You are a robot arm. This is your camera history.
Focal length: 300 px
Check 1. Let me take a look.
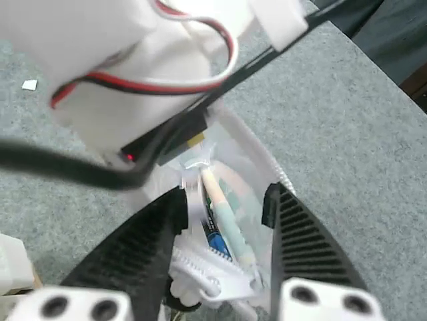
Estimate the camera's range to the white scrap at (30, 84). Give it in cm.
Around 33.7cm

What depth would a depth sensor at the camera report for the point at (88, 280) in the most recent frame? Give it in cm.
Around 8.4cm

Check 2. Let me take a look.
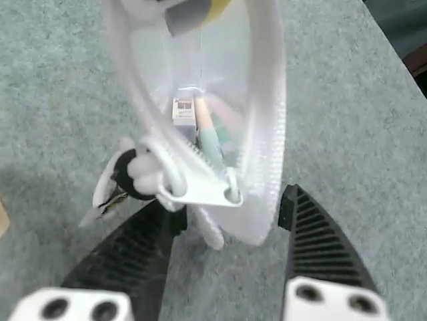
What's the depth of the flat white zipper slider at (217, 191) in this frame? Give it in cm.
Around 12.6cm

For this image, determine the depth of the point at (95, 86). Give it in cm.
Around 28.0cm

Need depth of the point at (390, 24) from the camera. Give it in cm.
Around 70.8cm

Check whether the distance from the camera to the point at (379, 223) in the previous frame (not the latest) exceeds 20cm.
Yes

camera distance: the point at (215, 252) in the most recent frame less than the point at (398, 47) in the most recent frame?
Yes

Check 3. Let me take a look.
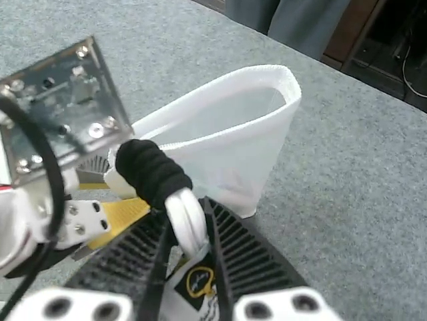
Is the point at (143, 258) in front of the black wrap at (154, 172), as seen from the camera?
Yes

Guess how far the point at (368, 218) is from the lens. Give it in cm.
Around 35.4cm

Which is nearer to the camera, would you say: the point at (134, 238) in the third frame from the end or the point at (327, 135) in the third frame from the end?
The point at (134, 238) in the third frame from the end

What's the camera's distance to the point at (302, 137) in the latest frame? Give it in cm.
Around 40.4cm

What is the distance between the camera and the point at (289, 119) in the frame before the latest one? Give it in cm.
Around 33.4cm

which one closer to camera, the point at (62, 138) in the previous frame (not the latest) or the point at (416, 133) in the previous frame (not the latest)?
The point at (62, 138) in the previous frame (not the latest)

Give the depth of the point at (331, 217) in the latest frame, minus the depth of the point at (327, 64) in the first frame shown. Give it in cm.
-6.0cm

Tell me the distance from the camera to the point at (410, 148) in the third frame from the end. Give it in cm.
Around 37.9cm

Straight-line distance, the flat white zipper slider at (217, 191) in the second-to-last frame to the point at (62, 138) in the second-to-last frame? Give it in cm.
Around 18.7cm

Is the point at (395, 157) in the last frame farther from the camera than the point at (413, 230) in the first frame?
Yes

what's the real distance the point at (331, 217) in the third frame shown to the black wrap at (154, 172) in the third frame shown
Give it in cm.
Around 29.0cm

